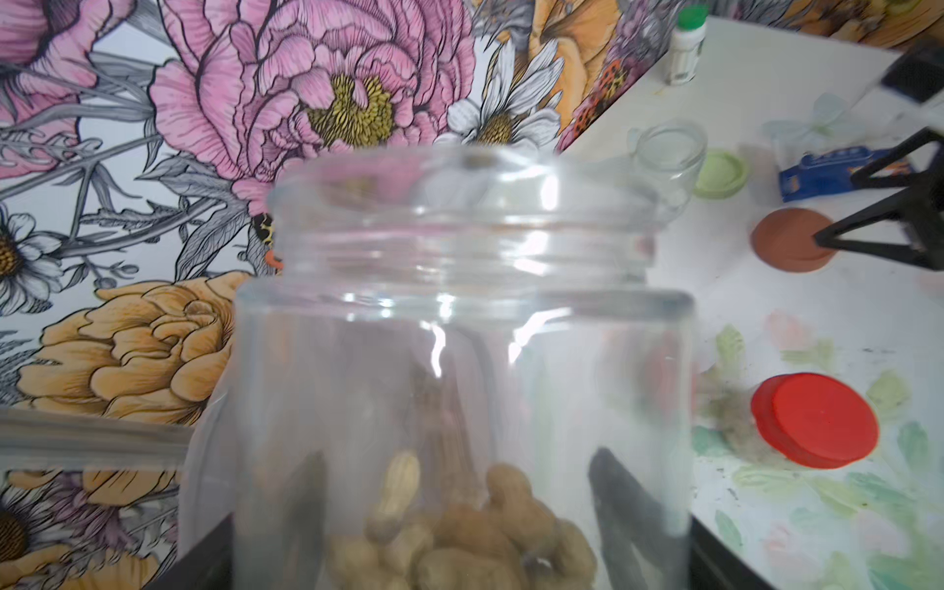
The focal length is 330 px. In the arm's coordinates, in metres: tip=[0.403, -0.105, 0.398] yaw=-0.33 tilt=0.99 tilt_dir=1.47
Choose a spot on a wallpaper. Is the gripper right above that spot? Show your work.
Wallpaper: at (165, 103)
Where the gripper would land: (462, 472)
Error right in the image ≈ -0.269 m
Error up in the image ≈ 0.265 m
Image right, in the arm's axes = (cos(yaw), sin(yaw)) = (cos(-0.33), sin(-0.33)) = (0.946, -0.324)
Image up, in the arm's axes = (-sin(yaw), cos(yaw)) = (0.324, 0.946)
Move = error right · image right + error up · image up = -0.269 · (0.946, -0.324) + 0.265 · (0.324, 0.946) = (-0.169, 0.338) m
Target = tip + move = (0.403, -0.105) + (-0.169, 0.338) = (0.234, 0.233) m
Length of the move = √((-0.169)² + 0.338²) = 0.378 m
Lined up (within 0.02 m)? 0.378 ≥ 0.02, so no
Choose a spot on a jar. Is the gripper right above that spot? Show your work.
Jar: at (801, 423)
Where the gripper would land: (462, 472)
Error right in the image ≈ 0.203 m
Error up in the image ≈ 0.033 m
Image right, in the arm's axes = (cos(yaw), sin(yaw)) = (cos(-0.33), sin(-0.33)) = (0.946, -0.324)
Image up, in the arm's axes = (-sin(yaw), cos(yaw)) = (0.324, 0.946)
Move = error right · image right + error up · image up = 0.203 · (0.946, -0.324) + 0.033 · (0.324, 0.946) = (0.203, -0.035) m
Target = tip + move = (0.403, -0.105) + (0.203, -0.035) = (0.606, -0.140) m
Length of the move = √(0.203² + (-0.035)²) = 0.206 m
Lined up (within 0.02 m)? 0.206 ≥ 0.02, so no
